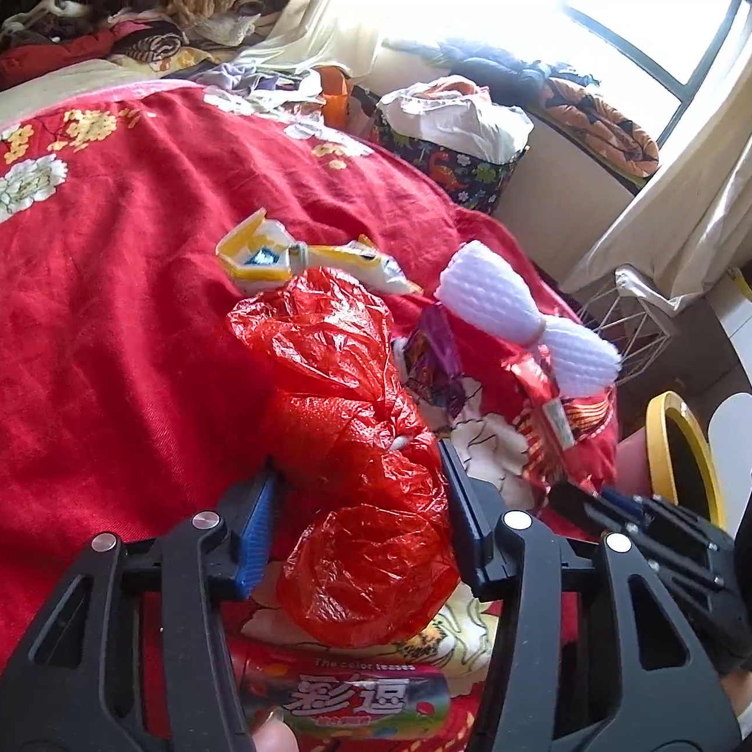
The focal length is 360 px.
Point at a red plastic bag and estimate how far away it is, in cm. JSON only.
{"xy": [368, 570], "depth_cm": 8.6}
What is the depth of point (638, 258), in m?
0.951
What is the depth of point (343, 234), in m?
0.239
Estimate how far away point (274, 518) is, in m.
0.094
